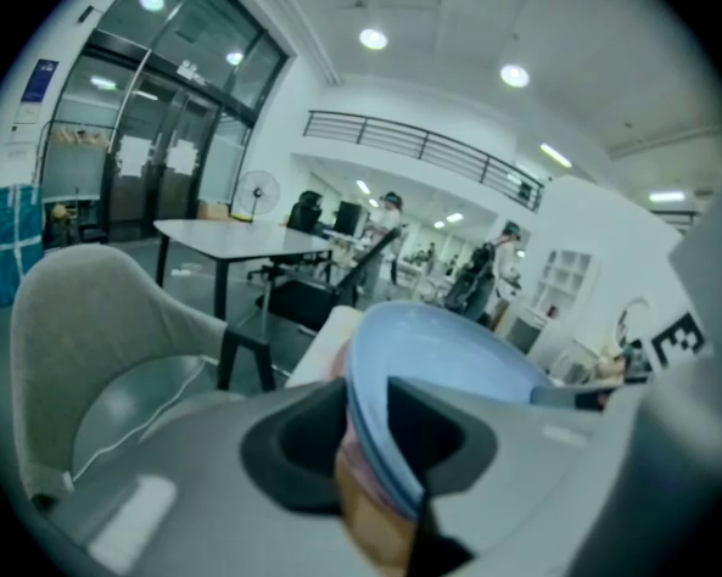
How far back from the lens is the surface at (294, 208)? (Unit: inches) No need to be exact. roughly 63 in
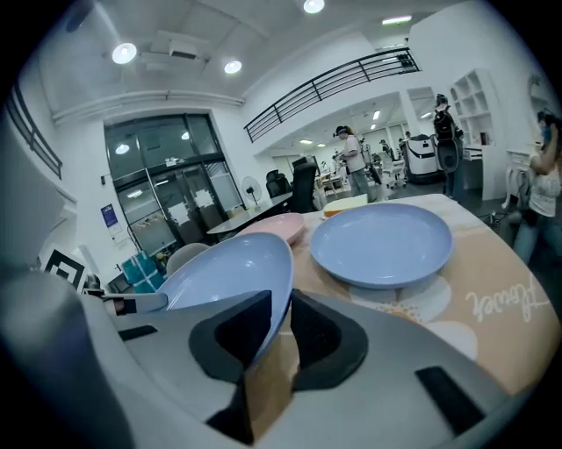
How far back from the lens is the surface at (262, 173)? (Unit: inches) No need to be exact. roughly 203 in
